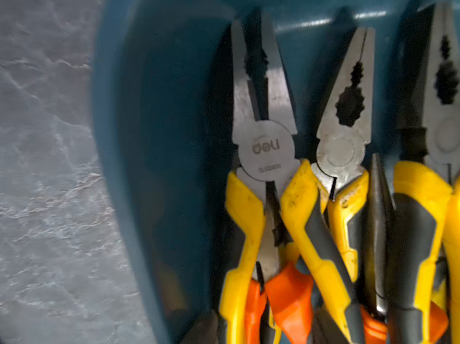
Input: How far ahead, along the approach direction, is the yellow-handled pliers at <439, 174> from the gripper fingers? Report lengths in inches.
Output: The axial distance from the jaws to the yellow-handled pliers at <439, 174> is 1.0 in.
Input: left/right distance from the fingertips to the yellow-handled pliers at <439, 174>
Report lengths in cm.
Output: The sideways correction needed to align the end effector with the yellow-handled pliers at <439, 174> is 7.1 cm to the right.
